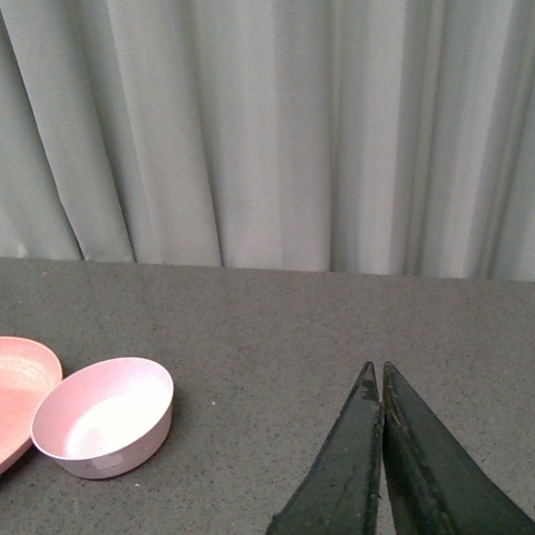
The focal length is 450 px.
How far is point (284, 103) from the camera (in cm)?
57.1
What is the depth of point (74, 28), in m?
0.551
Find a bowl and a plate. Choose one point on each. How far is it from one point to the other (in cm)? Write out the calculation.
Bowl: at (101, 422), depth: about 44.3 cm
Plate: at (17, 370), depth: about 50.9 cm
Gap across the image: about 13.8 cm
Depth gap = 50.9 - 44.3 = 6.6 cm
Total distance = sqrt(gap across the image^2 + depth gap^2) = sqrt(13.8^2 + 6.6^2) = 15.3 cm
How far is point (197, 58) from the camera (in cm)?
57.2
